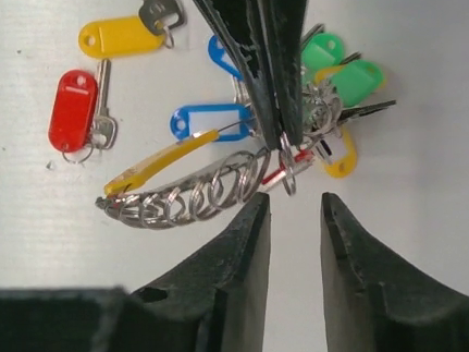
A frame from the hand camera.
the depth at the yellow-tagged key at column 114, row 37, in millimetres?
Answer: 270 mm
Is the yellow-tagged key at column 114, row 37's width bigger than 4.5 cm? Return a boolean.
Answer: false
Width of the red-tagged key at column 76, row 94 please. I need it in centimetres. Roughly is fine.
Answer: 2 cm
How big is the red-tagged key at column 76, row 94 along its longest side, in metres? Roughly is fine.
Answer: 0.05 m
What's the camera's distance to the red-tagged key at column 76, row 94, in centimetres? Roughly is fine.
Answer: 27 cm
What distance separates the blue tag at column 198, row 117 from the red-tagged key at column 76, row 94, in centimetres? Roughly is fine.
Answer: 7 cm
